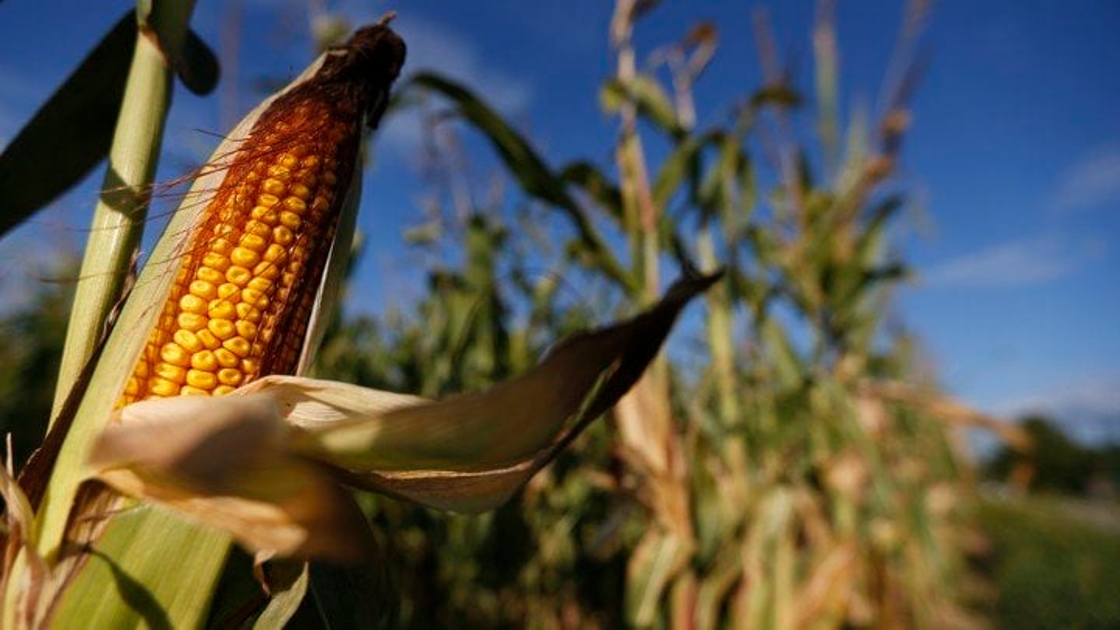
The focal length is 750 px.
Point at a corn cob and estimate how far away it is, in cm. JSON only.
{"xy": [268, 234], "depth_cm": 27.1}
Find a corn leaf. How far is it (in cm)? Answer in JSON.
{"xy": [371, 439], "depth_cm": 20.8}
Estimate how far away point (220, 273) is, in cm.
26.8
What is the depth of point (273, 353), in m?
0.281
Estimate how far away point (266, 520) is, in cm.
20.4
